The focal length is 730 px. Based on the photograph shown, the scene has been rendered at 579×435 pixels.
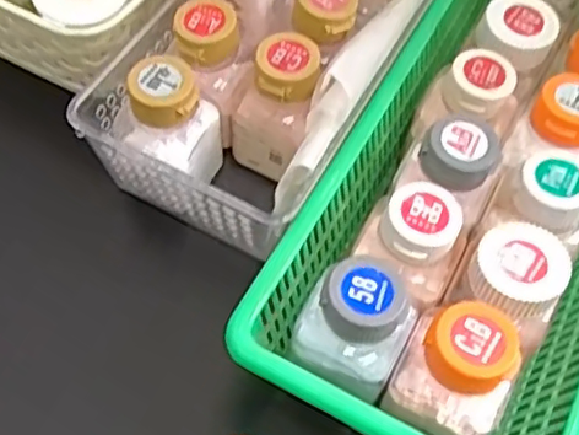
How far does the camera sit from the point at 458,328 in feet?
0.845

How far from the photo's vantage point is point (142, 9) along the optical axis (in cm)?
36.5

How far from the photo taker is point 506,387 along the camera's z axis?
0.274 meters

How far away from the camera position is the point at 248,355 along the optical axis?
0.270 m

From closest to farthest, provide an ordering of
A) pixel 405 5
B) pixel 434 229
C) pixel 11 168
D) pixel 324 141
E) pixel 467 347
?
pixel 467 347 → pixel 434 229 → pixel 324 141 → pixel 405 5 → pixel 11 168

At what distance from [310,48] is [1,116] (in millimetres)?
243

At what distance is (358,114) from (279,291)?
0.087 meters

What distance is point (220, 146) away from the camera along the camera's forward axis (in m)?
0.363

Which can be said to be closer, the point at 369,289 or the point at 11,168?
the point at 369,289

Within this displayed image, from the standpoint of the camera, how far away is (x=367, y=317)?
259mm

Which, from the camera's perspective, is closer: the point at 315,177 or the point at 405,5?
the point at 315,177

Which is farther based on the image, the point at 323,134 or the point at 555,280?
the point at 323,134

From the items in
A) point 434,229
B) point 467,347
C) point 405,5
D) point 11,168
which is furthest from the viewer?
point 11,168

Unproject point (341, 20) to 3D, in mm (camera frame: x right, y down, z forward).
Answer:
(24, -91, 339)

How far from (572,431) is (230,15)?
222 millimetres

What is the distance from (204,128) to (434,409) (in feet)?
0.520

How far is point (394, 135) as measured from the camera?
0.355 m

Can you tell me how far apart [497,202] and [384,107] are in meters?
0.065

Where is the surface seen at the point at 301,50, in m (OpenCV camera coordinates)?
(0.005, -0.074, 0.324)

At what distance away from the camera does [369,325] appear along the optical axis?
0.854ft

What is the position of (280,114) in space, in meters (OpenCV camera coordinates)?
(-0.005, -0.050, 0.355)

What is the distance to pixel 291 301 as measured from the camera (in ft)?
0.995

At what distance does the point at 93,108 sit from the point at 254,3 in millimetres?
91
